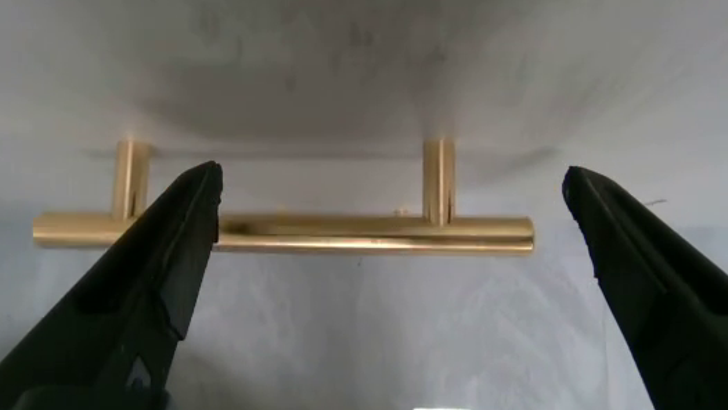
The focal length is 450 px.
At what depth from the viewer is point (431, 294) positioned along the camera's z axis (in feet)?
1.676

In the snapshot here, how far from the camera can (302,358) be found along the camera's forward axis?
51.9 cm

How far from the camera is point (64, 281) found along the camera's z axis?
530mm

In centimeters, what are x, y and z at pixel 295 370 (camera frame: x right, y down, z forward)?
(-7.8, 18.7, 52.0)

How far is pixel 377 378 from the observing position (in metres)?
0.516

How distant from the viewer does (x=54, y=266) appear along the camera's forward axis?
1.751 ft

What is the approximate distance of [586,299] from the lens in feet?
1.656

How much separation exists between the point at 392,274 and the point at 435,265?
4.9cm

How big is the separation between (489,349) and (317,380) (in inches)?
7.70

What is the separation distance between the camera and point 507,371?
511 mm

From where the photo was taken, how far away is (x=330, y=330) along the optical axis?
51.7cm

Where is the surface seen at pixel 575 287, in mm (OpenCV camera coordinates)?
(234, 91, 505)

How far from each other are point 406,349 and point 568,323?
18.2 cm

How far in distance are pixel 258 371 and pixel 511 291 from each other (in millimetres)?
299

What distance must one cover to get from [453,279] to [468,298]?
0.028 meters

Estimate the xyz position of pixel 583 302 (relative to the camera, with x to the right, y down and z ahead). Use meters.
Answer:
(0.243, 0.108, 0.505)

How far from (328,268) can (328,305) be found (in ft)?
0.139

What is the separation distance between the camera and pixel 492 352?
1.677 feet
